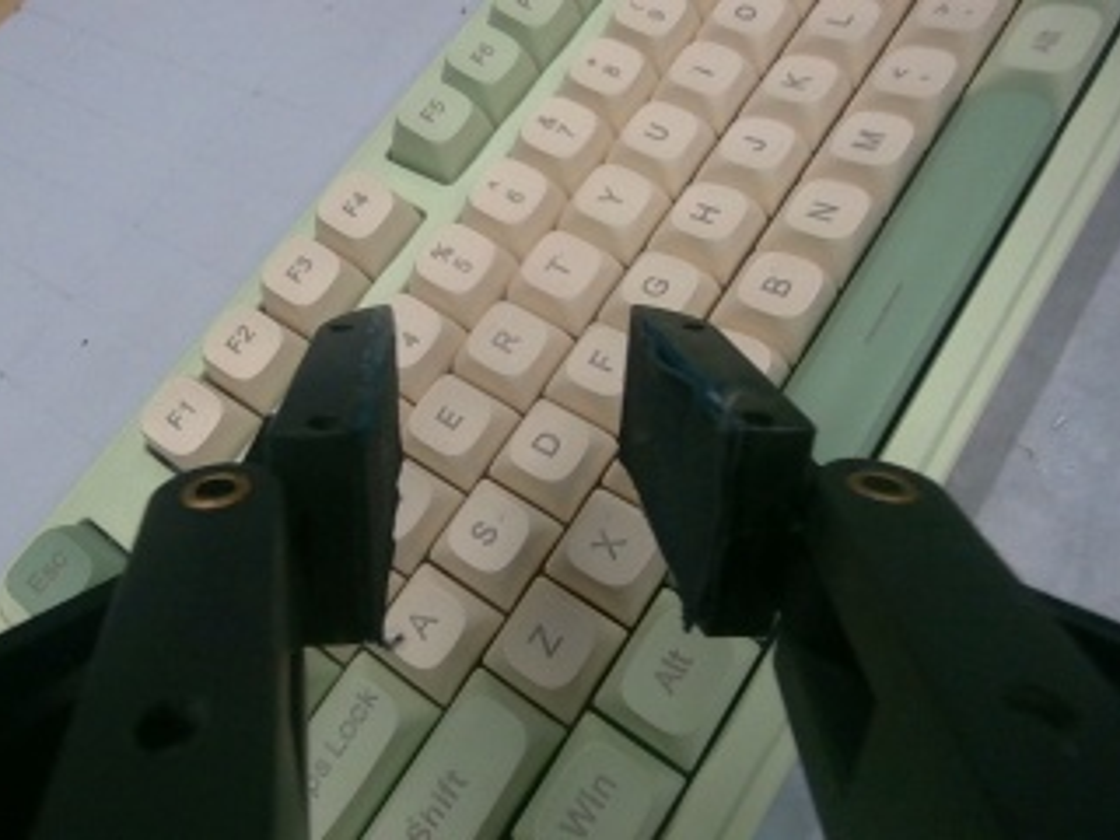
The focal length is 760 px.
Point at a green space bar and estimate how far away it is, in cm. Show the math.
Pixel: (852, 383)
Edges: (876, 245), (961, 294)
Span in pixels = √((961 − 876)² + (294 − 245)²) = 98 px
Physical span ≈ 1.6 cm
Distance = focal length × physical span / span in pixels = 760 × 1.6 / 98 = 12.4 cm
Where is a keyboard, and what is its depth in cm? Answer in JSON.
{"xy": [803, 169], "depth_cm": 15.3}
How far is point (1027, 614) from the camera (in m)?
0.060
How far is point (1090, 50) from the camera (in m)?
0.144
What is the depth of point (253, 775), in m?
0.047
